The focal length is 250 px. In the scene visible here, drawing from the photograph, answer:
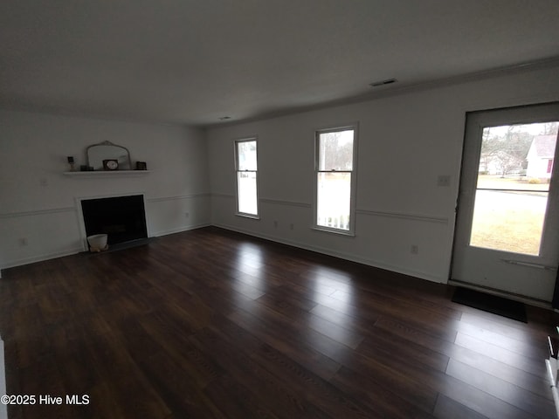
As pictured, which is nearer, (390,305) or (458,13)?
(458,13)

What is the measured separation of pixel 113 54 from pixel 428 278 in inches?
163

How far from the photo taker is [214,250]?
4.50 metres

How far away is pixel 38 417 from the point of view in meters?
1.49

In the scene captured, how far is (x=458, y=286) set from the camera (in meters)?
3.01

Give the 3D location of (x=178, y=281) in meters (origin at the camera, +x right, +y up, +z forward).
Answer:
(-1.34, -0.96, 3.26)

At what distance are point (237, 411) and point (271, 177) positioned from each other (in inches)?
152

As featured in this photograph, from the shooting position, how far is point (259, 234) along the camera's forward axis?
5.33 m

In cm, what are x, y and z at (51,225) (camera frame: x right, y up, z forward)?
(-389, -27, 419)

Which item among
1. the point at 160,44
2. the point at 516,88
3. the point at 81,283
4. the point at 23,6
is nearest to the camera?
the point at 23,6

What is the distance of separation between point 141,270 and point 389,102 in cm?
421

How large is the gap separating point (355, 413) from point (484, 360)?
3.83 ft

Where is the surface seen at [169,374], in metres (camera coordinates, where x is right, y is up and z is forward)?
(-0.80, -1.21, 1.79)

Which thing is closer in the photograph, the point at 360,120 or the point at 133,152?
the point at 360,120

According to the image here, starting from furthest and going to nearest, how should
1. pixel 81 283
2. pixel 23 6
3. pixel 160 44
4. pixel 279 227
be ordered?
pixel 279 227, pixel 81 283, pixel 160 44, pixel 23 6

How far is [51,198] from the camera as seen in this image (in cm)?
416

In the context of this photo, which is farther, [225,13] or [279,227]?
[279,227]

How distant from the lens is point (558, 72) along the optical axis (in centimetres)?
227

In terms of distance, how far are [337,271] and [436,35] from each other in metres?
2.76

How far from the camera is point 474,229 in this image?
290 centimetres

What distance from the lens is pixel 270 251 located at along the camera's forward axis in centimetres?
438

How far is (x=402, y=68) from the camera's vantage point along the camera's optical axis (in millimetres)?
2434

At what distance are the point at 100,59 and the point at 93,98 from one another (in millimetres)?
1472
